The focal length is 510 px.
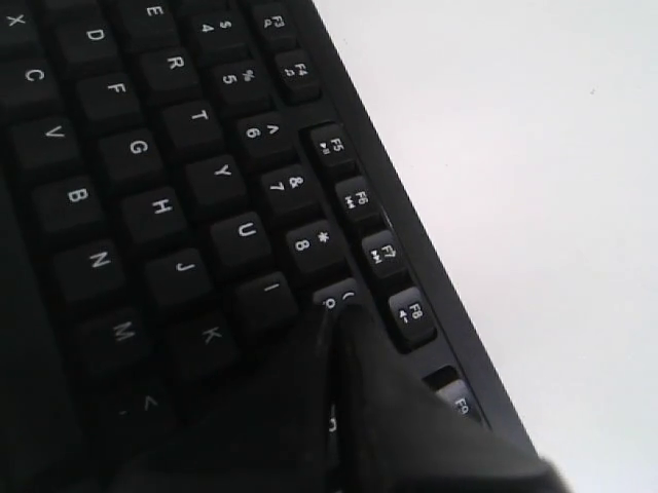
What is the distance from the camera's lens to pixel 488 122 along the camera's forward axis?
0.217 meters

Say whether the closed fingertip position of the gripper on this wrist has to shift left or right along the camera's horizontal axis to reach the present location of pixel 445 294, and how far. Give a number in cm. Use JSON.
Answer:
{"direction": "right", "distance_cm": 3.5}

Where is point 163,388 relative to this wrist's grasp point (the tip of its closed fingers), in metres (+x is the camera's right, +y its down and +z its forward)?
(-0.042, 0.006, 0.005)

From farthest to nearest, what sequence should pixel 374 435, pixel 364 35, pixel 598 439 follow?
pixel 364 35 > pixel 598 439 > pixel 374 435

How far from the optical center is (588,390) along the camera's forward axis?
0.615 feet

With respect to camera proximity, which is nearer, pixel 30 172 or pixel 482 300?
pixel 30 172

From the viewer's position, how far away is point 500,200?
20.5 cm

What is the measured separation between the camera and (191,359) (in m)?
0.128

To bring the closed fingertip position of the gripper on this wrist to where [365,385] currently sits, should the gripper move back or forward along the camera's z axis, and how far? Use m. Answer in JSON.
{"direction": "back", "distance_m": 0.041}

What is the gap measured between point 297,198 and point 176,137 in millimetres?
39

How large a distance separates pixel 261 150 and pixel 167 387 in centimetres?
7.1

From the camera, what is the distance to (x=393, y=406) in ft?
0.238

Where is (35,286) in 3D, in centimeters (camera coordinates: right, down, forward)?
(-7.2, 1.5, 12.5)

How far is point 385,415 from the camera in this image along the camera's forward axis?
0.069 m

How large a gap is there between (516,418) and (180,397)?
3.74 inches

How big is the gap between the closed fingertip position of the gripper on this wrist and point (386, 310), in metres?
0.033

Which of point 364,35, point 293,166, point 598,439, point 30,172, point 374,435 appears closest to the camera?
point 374,435

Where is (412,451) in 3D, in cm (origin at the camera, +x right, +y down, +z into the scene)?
(1.0, 2.6, 5.8)

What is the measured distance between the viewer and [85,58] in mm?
147

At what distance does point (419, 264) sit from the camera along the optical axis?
157 mm

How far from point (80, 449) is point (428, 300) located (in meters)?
0.098

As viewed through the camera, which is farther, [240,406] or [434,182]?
[434,182]

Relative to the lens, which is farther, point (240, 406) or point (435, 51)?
point (435, 51)

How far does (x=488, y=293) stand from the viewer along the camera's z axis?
18.9 cm

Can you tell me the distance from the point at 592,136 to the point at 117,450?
22.3 cm

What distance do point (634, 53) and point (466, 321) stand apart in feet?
0.636

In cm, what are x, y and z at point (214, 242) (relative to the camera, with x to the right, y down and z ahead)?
(-3.1, 0.5, 14.0)
